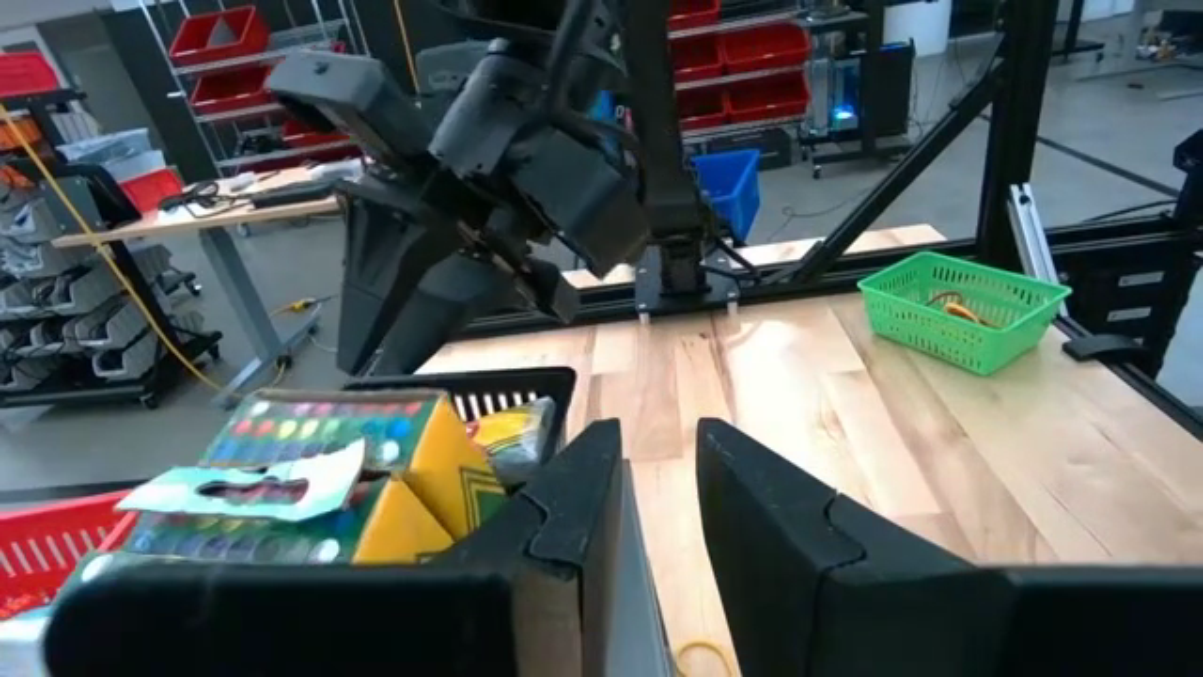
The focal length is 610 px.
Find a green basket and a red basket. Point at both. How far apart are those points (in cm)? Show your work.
Green basket: at (1008, 299), depth ≈ 59.5 cm
Red basket: at (765, 47), depth ≈ 362.8 cm
Offset in the image plane ≈ 181.7 cm
Depth offset = 362.8 − 59.5 = 303.3 cm
Total distance = √(offset in the image plane² + depth offset²) = √(181.7² + 303.3²) = 353.6 cm
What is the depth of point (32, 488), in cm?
217.1
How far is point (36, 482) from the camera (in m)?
2.20
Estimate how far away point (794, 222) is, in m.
3.05
